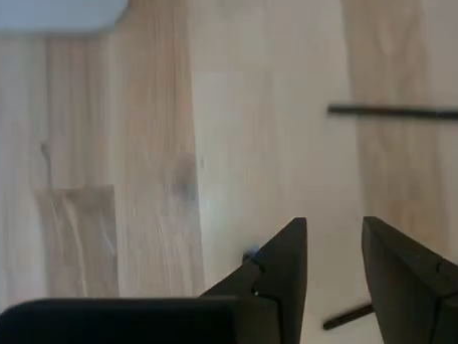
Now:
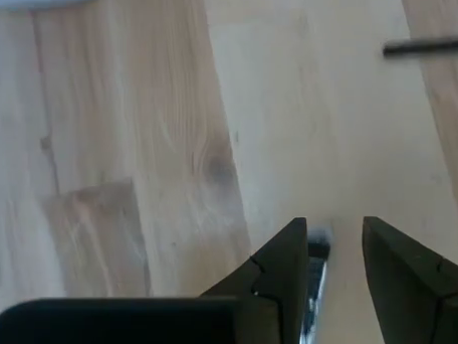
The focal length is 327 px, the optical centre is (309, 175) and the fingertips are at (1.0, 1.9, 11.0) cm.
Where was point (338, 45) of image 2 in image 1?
[293, 100]
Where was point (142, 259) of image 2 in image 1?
[113, 253]
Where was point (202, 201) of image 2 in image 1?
[167, 211]
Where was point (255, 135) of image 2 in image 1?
[217, 163]
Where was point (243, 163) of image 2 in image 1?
[205, 184]
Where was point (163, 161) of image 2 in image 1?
[140, 175]
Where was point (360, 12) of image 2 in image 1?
[314, 76]
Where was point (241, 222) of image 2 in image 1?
[197, 232]
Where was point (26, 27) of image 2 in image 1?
[40, 50]
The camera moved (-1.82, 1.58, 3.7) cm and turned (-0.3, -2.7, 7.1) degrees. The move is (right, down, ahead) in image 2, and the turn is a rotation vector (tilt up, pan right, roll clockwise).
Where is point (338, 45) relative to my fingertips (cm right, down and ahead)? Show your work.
In image 1: (293, 100)
Lens distortion: small
Corrected for the turn = (293, 100) rotated by (0.3, 2.7, -7.1) degrees = (299, 100)
Shift in y = 100 - 45 = 55 px
Pixels from centre = 100 - 175 = -75 px
Depth = (focal length × move down - pixels from centre × move ahead) / shift = (327 × 1.58 - (-75) × 3.7) / 55 = (516.66 - (-277.5)) / 55 = 794.16 / 55 = 14.4 cm
Right of the camera = (x - centre x) × depth / focal length = (338 - 309) × 14.4 / 327 = 1.3 cm
Down from the camera = (y - centre y) × depth / focal length = (45 - 175) × 14.4 / 327 = -5.7 cm
From the fingertips = (right, down, depth) - fingertips = (1.3, -5.7, 14.4) - (1.0, 1.9, 11.0) = (0.3, -7.6, 3.4) cm
Would closing now pinch that exact spot? no
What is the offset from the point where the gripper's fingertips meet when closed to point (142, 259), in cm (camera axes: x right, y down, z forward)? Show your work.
In image 1: (113, 253)
Lens distortion: small, but the shift is too small to rely on once the turn is undone
Estimated depth ≈ 13.4 cm
Right of the camera = (x - centre x) × depth / focal length = (142 - 309) × 13.4 / 327 = -6.8 cm
Down from the camera = (y - centre y) × depth / focal length = (259 - 175) × 13.4 / 327 = 3.4 cm
From the fingertips = (right, down, depth) - fingertips = (-6.8, 3.4, 13.4) - (1.0, 1.9, 11.0) = (-7.8, 1.5, 2.4) cm
Would closing now pinch that exact spot? no
